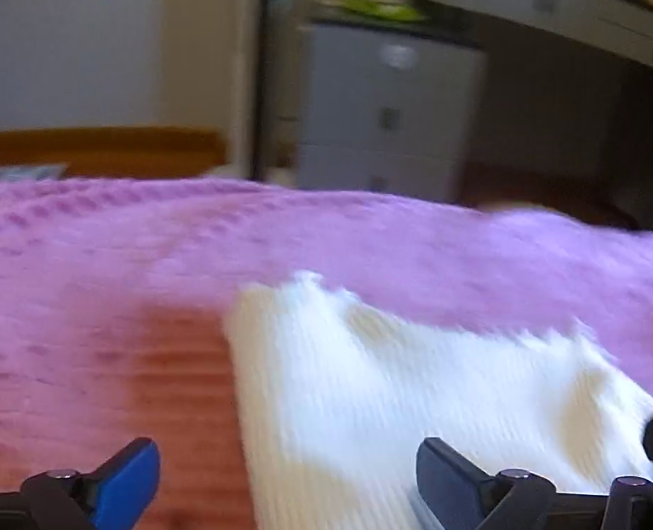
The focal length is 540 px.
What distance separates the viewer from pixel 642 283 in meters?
0.348

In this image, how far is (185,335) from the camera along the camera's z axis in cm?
24.2

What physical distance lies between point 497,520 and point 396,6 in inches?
55.49

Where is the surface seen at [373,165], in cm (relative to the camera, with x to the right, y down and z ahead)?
(11.6, -24.5, 129.9)

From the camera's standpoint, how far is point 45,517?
0.238ft

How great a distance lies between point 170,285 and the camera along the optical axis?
27.5 cm

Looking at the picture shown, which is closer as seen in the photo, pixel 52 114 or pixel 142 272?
pixel 142 272

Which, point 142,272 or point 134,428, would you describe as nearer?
point 134,428

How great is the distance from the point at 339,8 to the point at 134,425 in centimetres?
131.1

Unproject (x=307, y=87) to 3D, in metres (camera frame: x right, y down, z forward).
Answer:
(-0.039, -0.410, 1.186)

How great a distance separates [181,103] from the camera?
1.627 metres

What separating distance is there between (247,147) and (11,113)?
0.888m

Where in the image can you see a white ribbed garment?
(391, 388)

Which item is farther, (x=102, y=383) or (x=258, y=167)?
(x=258, y=167)

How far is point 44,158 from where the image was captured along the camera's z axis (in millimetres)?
1626

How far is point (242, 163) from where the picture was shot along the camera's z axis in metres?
1.464

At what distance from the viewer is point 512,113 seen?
1.578m

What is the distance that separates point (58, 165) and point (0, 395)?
5.257 ft
